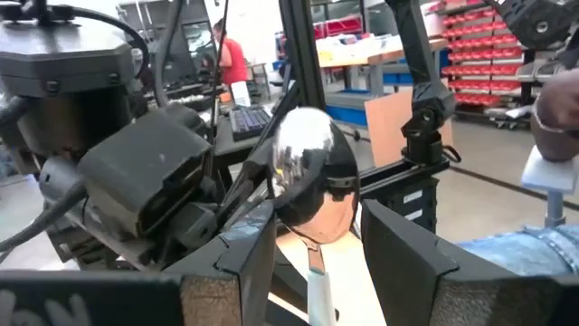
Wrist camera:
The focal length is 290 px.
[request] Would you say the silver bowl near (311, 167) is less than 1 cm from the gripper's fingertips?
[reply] no
